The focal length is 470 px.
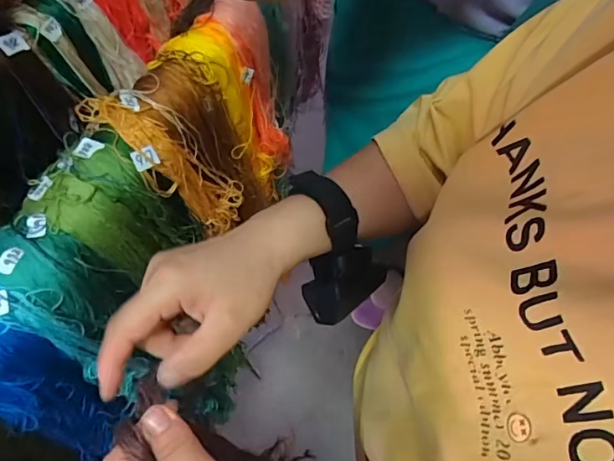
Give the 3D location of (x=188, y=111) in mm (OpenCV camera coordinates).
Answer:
(-128, -128, 503)

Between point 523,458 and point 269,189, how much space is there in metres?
0.571

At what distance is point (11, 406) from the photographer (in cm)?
39.1

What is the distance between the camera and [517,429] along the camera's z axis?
22.1cm

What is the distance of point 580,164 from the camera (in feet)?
0.730

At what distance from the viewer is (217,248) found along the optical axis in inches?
11.32

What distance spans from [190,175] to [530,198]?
362 millimetres

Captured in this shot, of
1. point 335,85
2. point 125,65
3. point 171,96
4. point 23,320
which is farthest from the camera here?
point 335,85

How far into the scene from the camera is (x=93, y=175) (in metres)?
0.434

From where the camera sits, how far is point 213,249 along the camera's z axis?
28.7cm

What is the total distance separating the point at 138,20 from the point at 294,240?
48.3cm

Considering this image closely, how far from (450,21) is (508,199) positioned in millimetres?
302

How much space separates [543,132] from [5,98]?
52.6 cm

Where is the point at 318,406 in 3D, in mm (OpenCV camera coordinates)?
(33, 493, 1315)

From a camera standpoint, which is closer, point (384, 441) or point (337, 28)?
point (384, 441)

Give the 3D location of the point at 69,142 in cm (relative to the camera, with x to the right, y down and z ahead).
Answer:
(-23.3, -8.7, 45.9)

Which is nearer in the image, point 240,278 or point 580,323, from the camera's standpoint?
point 580,323

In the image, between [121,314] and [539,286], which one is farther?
[121,314]

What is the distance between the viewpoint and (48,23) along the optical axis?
1.722 ft

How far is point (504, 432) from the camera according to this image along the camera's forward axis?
226 mm

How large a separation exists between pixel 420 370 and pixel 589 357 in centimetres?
11.3

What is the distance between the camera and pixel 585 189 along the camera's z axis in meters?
0.219

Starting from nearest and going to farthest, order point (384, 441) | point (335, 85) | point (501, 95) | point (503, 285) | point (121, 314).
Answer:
point (503, 285)
point (121, 314)
point (501, 95)
point (384, 441)
point (335, 85)
